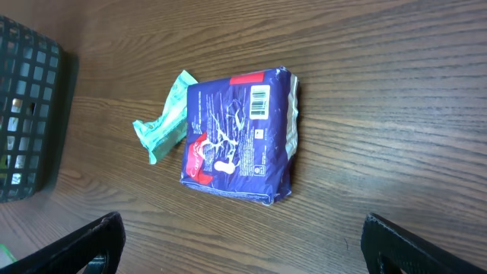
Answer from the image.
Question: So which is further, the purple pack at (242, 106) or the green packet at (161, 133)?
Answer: The green packet

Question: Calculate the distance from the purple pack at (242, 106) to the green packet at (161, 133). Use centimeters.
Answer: 14.8 centimeters

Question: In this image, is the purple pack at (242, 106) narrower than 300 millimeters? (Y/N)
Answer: Y

